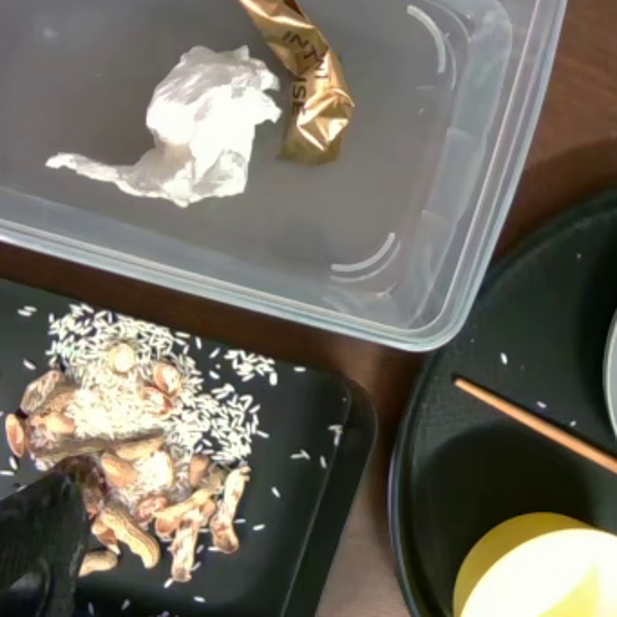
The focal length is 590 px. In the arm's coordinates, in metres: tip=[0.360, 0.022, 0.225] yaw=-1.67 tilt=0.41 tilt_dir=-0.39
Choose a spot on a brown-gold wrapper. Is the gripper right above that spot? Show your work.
Brown-gold wrapper: at (317, 113)
Spot straight below the gripper: (323, 326)
Error right in the picture: about -0.004 m
Error up in the picture: about 0.109 m
Picture right, in the arm's axes = (cos(yaw), sin(yaw)) = (cos(-1.67), sin(-1.67)) = (-0.099, -0.995)
Picture up, in the arm's axes = (-sin(yaw), cos(yaw)) = (0.995, -0.099)
Move = error right * picture right + error up * picture up = -0.004 * (-0.099, -0.995) + 0.109 * (0.995, -0.099) = (0.109, -0.007) m
New position = tip + move = (0.360, 0.022) + (0.109, -0.007) = (0.469, 0.015) m
Length of the move = sqrt(0.109^2 + (-0.007)^2) = 0.109 m
Lined up (within 0.02 m)? 0.109 >= 0.02, so no
